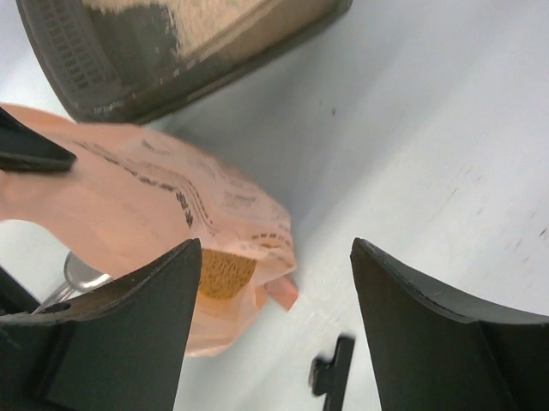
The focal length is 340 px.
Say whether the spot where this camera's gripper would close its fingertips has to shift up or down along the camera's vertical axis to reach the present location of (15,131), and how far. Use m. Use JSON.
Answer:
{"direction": "up", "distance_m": 0.054}

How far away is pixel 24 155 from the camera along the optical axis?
15.6cm

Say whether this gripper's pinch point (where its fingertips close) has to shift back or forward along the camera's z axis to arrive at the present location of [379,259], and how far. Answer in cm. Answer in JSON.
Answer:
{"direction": "back", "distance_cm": 3.6}

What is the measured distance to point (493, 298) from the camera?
380 millimetres

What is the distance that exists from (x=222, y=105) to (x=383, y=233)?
0.816 feet

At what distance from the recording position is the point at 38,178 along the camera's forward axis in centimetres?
16.2

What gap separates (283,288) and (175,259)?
29.8 centimetres

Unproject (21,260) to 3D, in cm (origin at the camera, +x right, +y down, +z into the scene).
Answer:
(-34.4, 7.1, 44.4)

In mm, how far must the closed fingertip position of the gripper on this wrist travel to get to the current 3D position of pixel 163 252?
82

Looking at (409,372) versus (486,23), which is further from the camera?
(486,23)

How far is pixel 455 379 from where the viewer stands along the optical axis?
6.5cm

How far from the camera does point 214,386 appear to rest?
41.4 centimetres

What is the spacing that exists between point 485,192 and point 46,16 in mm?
527

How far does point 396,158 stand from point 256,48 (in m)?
0.20

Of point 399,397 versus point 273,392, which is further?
point 273,392

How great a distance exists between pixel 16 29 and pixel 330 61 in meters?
0.42

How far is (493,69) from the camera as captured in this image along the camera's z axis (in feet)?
1.25

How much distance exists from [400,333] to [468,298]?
20 millimetres

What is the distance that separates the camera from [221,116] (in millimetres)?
415

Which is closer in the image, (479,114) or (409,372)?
(409,372)

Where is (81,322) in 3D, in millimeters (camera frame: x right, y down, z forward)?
(-36, 21, 61)

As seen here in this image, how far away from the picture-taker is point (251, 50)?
34.1 centimetres

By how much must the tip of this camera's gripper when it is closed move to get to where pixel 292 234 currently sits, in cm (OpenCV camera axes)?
(1.9, 1.5, 25.5)

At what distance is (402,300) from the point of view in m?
0.09

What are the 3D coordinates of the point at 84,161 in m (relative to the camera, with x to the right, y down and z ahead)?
(-0.109, -0.026, 0.187)
